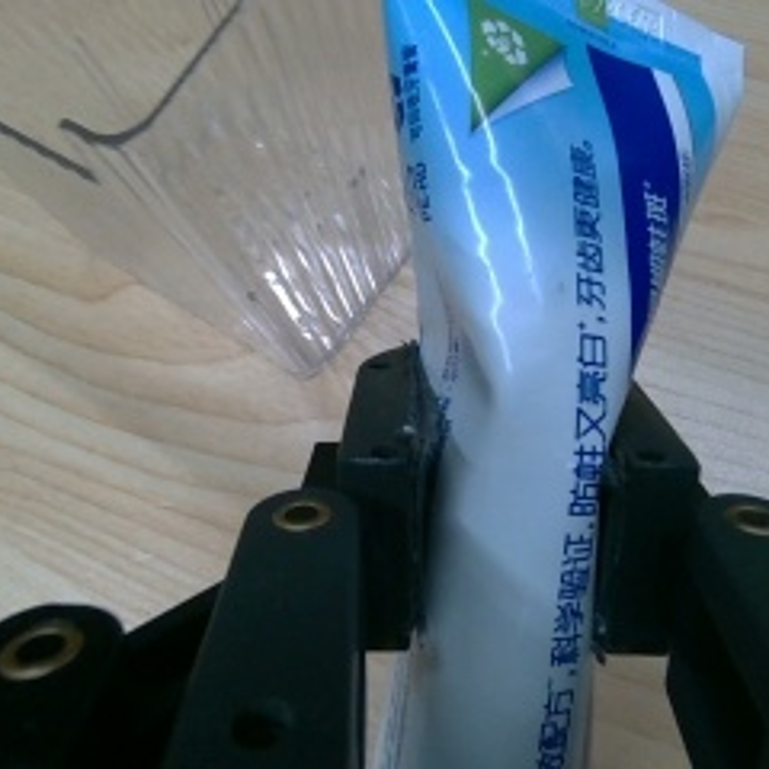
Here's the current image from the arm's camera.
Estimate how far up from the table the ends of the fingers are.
7.5 centimetres

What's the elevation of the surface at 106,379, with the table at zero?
0.0 centimetres

